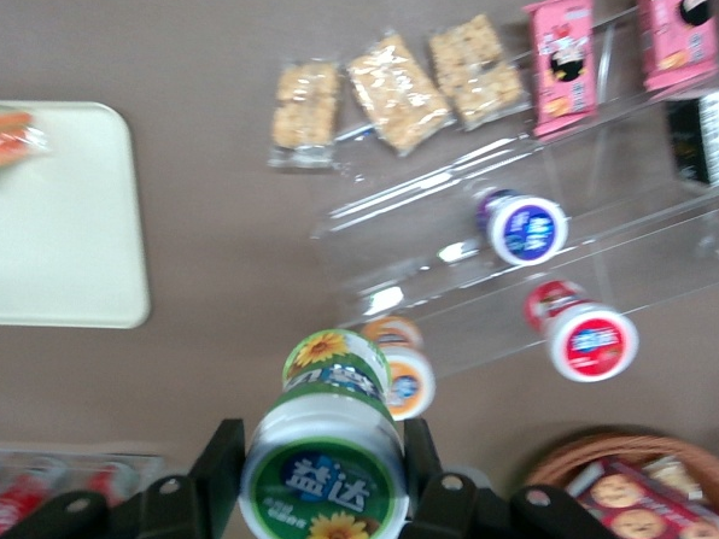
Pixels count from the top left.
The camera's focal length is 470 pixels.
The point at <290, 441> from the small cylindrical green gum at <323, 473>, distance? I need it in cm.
1.4 cm.
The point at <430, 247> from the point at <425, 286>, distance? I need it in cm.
4.7 cm.
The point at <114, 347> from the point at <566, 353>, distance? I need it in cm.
53.6 cm.
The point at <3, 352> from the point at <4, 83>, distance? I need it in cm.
33.7 cm.
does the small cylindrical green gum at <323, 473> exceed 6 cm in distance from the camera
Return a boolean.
True
